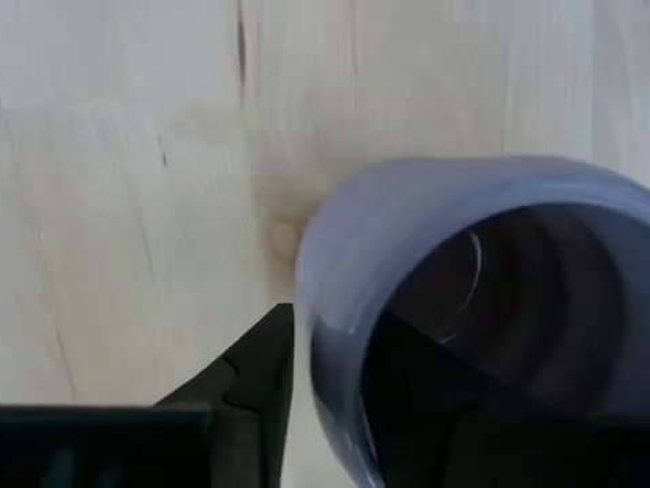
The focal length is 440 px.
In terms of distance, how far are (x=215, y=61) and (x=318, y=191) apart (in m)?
0.069

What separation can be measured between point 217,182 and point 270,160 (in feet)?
0.081

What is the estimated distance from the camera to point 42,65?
17.2 cm

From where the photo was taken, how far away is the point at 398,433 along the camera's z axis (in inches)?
3.32

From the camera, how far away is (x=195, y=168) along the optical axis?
18.4 cm

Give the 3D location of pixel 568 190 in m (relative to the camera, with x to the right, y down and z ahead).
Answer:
(0.049, -0.011, 0.093)

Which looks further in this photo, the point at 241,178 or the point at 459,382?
the point at 241,178

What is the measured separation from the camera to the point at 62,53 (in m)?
0.172

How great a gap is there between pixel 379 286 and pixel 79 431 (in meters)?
0.063

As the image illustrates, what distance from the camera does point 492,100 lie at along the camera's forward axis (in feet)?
0.630

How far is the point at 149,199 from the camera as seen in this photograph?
0.184 meters

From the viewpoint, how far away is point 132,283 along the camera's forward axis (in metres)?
0.189

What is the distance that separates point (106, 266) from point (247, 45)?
0.370 ft

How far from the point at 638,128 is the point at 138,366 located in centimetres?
24.6

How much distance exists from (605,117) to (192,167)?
0.179m

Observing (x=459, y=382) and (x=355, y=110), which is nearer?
(x=459, y=382)

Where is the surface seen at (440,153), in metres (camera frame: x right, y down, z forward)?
(0.049, -0.039, 0.194)

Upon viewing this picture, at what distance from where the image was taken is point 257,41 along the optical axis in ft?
0.587

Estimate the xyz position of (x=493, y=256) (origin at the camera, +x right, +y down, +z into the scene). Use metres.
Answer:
(0.067, 0.005, 0.180)

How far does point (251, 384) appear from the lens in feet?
0.214
